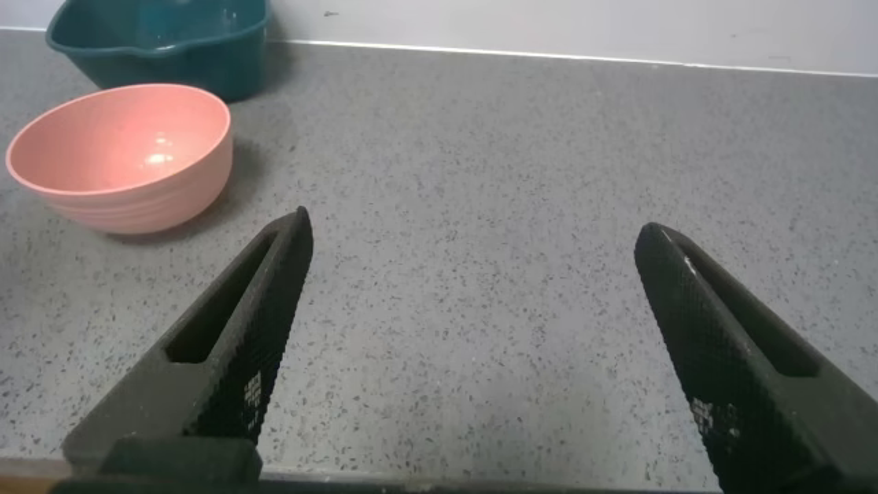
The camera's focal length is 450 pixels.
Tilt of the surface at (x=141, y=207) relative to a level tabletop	74 degrees
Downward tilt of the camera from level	46 degrees
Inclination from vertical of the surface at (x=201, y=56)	20 degrees
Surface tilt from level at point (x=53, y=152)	64 degrees
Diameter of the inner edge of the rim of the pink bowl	5 in
